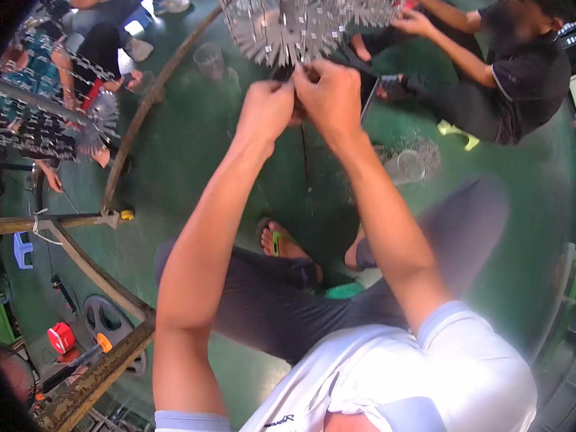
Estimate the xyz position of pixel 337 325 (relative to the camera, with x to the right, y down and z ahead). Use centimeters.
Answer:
(10.0, 23.0, 41.8)

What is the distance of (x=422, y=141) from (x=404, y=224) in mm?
669

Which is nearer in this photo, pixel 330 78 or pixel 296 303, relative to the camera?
pixel 330 78

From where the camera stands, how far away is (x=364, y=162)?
27.0 centimetres

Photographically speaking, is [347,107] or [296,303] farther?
[296,303]

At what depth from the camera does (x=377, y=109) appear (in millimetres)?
742

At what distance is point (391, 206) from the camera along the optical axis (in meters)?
0.276

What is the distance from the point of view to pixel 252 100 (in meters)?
0.244

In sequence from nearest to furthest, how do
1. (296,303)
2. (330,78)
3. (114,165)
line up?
(330,78), (296,303), (114,165)

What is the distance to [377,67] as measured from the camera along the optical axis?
0.678 m

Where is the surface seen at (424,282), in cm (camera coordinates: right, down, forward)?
(18.5, 9.3, 25.2)

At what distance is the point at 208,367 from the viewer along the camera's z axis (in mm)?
219

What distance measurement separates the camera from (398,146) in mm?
734

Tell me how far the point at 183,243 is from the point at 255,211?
51.7 cm

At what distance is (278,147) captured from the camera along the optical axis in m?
0.748

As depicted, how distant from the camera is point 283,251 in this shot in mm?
694

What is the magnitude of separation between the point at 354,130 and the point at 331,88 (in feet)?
0.212

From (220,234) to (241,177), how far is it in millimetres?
68

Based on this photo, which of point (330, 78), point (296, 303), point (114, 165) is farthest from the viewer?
point (114, 165)

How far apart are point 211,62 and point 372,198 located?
744 millimetres

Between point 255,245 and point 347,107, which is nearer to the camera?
point 347,107

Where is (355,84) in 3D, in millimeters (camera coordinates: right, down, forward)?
(81, -164, 231)

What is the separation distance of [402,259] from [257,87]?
0.999ft
